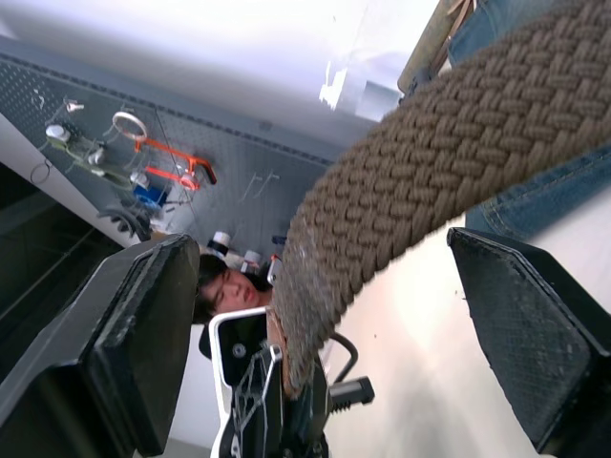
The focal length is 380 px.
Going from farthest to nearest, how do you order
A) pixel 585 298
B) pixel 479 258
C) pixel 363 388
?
pixel 363 388, pixel 479 258, pixel 585 298

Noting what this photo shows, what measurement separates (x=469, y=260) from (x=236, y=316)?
160 mm

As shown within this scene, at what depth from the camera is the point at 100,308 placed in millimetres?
62

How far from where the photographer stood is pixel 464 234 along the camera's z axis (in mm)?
95

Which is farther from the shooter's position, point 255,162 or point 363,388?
point 255,162

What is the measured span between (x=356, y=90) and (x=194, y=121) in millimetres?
445

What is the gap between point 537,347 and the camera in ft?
0.218

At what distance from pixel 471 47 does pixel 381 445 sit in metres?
0.442

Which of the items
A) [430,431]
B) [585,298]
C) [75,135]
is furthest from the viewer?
[75,135]

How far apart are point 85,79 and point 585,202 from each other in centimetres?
107.8

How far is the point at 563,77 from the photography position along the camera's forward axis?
64mm

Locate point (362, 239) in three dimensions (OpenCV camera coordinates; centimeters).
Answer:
(1.1, 0.3, 7.0)

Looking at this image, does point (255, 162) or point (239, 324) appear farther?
point (255, 162)

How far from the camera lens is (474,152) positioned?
2.74 inches

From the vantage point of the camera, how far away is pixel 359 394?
20.0 centimetres

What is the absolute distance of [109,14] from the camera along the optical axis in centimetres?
84.1

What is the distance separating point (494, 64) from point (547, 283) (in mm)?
41

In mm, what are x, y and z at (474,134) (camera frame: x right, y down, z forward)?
(32, -17, 70)

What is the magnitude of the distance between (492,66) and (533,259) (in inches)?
1.48

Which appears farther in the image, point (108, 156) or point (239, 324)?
point (108, 156)

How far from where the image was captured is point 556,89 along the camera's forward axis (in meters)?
0.065

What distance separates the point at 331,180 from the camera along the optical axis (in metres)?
0.077

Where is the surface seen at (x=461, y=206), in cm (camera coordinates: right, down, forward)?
(2.8, -0.3, 6.6)
